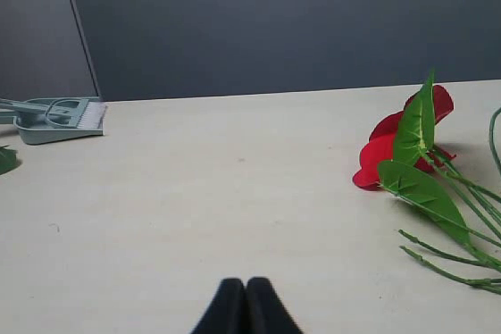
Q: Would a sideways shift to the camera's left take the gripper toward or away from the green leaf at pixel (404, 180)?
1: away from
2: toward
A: 1
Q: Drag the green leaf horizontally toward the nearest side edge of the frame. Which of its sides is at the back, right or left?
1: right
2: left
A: 2
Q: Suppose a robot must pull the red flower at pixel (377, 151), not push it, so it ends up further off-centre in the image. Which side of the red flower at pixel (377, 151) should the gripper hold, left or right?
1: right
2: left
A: 1
